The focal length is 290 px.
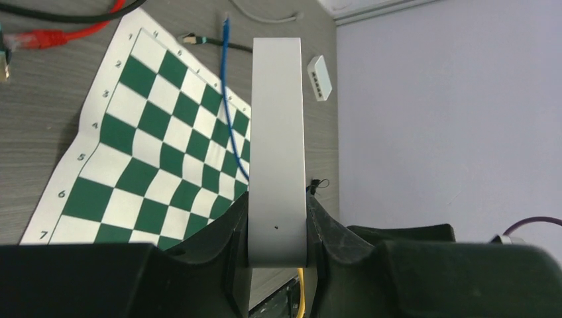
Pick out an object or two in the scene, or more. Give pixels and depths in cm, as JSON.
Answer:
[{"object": "switch", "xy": [320, 78], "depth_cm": 75.0}]

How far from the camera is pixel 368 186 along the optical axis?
90.5 centimetres

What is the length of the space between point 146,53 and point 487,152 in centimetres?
82.8

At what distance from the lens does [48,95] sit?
0.823ft

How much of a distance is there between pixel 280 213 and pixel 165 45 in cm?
32.9

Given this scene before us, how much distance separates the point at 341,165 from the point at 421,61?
391 millimetres

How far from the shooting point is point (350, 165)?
930 millimetres

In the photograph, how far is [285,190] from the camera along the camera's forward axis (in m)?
0.115

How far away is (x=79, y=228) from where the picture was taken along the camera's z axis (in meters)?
0.269

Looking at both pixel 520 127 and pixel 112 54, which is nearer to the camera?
pixel 112 54

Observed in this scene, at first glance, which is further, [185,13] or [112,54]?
[185,13]

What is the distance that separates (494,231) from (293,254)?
0.861 meters

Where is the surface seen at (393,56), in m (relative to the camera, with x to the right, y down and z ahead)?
(0.343, -0.315, 0.869)

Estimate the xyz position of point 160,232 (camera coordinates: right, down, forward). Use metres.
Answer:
(-0.147, 0.089, 0.346)

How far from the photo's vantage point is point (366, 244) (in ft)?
0.246

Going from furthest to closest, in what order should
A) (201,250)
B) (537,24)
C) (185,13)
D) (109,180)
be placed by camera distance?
(537,24)
(185,13)
(109,180)
(201,250)

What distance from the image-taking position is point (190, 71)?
0.392 meters

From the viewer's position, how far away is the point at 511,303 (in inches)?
1.17
